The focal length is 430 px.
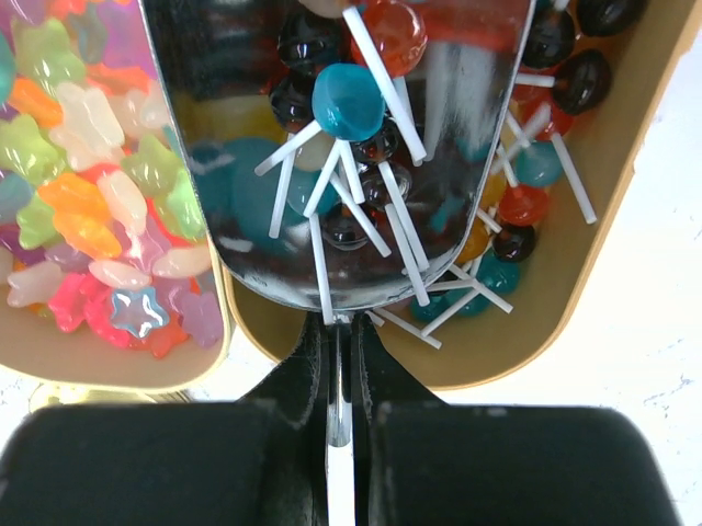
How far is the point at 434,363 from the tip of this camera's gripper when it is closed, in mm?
36

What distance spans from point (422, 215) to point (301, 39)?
0.164ft

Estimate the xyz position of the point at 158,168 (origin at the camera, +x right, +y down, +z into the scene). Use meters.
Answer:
(-0.059, -0.030, 0.132)

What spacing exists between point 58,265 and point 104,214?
0.034 m

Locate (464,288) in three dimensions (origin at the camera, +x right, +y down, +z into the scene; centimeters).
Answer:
(4.3, 0.9, 16.0)

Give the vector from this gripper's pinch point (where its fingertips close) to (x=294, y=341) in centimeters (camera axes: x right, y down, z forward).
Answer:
(-1.8, 0.7, 0.6)

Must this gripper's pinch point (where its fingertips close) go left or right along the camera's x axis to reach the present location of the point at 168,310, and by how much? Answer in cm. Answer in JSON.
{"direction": "left", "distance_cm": 6.5}

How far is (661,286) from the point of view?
6.67 inches

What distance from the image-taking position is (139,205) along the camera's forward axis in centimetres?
13.8

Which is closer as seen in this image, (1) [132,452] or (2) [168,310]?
(1) [132,452]

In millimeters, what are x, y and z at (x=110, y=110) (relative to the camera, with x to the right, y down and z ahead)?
(-69, -44, 122)

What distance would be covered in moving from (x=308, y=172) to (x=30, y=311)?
131 mm

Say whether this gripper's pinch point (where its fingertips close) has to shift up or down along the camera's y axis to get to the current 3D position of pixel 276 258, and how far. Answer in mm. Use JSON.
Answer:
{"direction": "up", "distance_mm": 22}

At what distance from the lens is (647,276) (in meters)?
0.167

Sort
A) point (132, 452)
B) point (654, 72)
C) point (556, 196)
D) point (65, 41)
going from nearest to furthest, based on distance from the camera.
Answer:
1. point (132, 452)
2. point (654, 72)
3. point (65, 41)
4. point (556, 196)

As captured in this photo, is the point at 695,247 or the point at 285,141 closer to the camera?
the point at 285,141

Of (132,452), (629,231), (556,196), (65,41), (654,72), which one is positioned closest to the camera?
(132,452)

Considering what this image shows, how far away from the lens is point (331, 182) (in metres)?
0.107

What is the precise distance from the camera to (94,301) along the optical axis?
159 millimetres

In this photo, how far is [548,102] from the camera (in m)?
0.121

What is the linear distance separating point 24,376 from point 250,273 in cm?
10.6

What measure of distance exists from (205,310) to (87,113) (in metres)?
0.072

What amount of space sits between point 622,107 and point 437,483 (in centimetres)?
10.7

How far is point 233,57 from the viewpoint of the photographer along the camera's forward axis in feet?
0.292

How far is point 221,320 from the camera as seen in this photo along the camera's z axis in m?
0.152

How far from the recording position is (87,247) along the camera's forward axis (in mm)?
145

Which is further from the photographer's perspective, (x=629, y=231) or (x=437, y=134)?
(x=629, y=231)
